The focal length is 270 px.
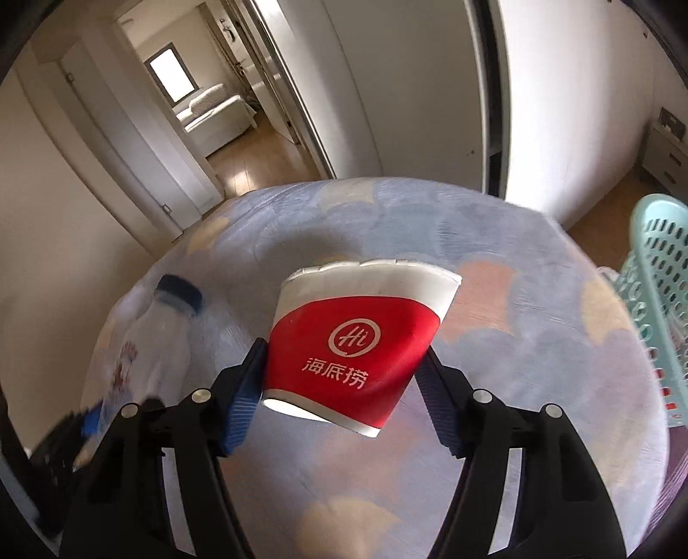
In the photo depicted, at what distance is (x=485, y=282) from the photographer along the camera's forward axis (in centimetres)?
13.4

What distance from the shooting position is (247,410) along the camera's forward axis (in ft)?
0.265

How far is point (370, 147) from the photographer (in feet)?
2.949

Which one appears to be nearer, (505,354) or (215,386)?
(215,386)

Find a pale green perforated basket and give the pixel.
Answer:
(658, 301)

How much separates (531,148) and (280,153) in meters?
2.203

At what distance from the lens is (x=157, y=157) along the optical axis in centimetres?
146.6

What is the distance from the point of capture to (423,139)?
0.583 meters

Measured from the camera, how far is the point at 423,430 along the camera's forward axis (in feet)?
0.347

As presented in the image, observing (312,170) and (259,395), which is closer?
(259,395)

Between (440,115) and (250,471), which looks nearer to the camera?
(250,471)

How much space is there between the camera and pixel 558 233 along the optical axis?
130 millimetres

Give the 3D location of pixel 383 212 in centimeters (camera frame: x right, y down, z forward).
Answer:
(2.8, -4.7, 18.2)

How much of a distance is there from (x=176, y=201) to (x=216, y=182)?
398 mm

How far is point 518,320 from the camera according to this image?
117mm

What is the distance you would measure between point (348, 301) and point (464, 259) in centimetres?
8.2

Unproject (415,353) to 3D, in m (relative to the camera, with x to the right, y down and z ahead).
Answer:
(0.027, 0.028, 0.094)

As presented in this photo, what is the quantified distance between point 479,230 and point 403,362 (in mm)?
107
